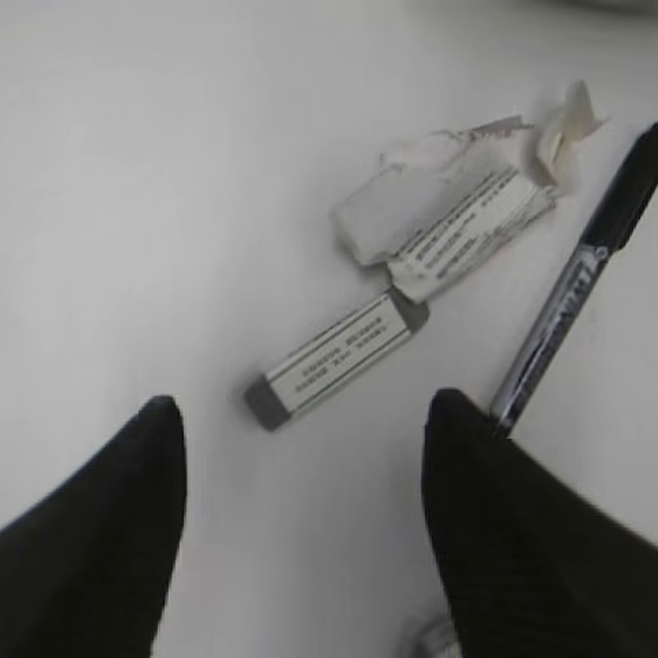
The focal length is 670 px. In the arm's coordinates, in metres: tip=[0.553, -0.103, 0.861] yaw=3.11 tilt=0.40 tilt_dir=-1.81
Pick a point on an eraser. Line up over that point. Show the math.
Eraser: pixel (335, 359)
Going straight down, the gripper lands at: (281, 380)
Gap right in the image ≈ 0.017 m
Gap up in the image ≈ 0.006 m
Image right, in the arm's axes = (cos(yaw), sin(yaw)) = (cos(3.11), sin(3.11)) = (-1.000, 0.032)
Image up, in the arm's axes = (-sin(yaw), cos(yaw)) = (-0.032, -1.000)
Move = gap right * image right + gap up * image up = 0.017 * (-1.000, 0.032) + 0.006 * (-0.032, -1.000) = (-0.017, -0.005) m
New position = tip + move = (0.553, -0.103) + (-0.017, -0.005) = (0.536, -0.108) m
Length of the move = sqrt((-0.017)^2 + (-0.005)^2) = 0.018 m
Lined up already (within 0.02 m)? 0.018 < 0.02, so yes
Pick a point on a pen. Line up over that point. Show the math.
Pen: pixel (581, 274)
Going straight down, the gripper lands at: (281, 380)
Gap right in the image ≈ 0.098 m
Gap up in the image ≈ 0.031 m
Image right, in the arm's axes = (cos(yaw), sin(yaw)) = (cos(3.11), sin(3.11)) = (-1.000, 0.032)
Image up, in the arm's axes = (-sin(yaw), cos(yaw)) = (-0.032, -1.000)
Move = gap right * image right + gap up * image up = 0.098 * (-1.000, 0.032) + 0.031 * (-0.032, -1.000) = (-0.099, -0.028) m
New position = tip + move = (0.553, -0.103) + (-0.099, -0.028) = (0.454, -0.131) m
Length of the move = sqrt((-0.099)^2 + (-0.028)^2) = 0.103 m
Lined up already (within 0.02 m)? 0.103 >= 0.02, so no
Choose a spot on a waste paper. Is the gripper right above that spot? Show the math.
Waste paper: pixel (451, 206)
Going straight down, the gripper lands at: (281, 380)
Gap right in the image ≈ 0.048 m
Gap up in the image ≈ 0.051 m
Image right, in the arm's axes = (cos(yaw), sin(yaw)) = (cos(3.11), sin(3.11)) = (-1.000, 0.032)
Image up, in the arm's axes = (-sin(yaw), cos(yaw)) = (-0.032, -1.000)
Move = gap right * image right + gap up * image up = 0.048 * (-1.000, 0.032) + 0.051 * (-0.032, -1.000) = (-0.050, -0.049) m
New position = tip + move = (0.553, -0.103) + (-0.050, -0.049) = (0.503, -0.152) m
Length of the move = sqrt((-0.050)^2 + (-0.049)^2) = 0.070 m
Lined up (within 0.02 m)? 0.070 >= 0.02, so no
